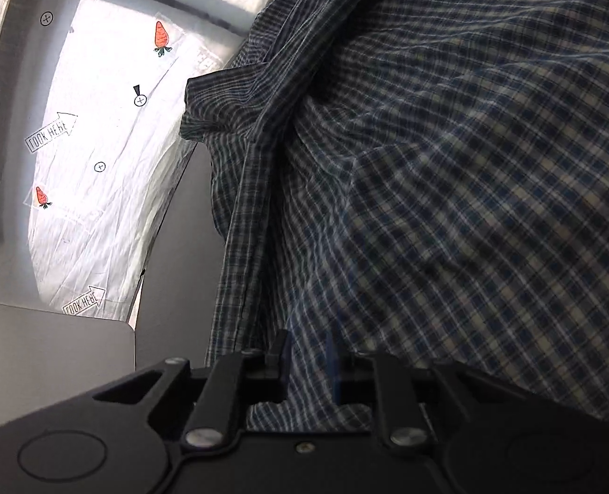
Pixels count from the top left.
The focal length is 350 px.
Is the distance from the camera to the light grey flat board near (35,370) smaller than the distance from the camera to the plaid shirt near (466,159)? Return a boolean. False
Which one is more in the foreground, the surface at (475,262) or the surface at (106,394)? surface at (106,394)
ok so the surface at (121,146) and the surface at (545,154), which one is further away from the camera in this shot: surface at (121,146)
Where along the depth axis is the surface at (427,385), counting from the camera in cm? 8.3
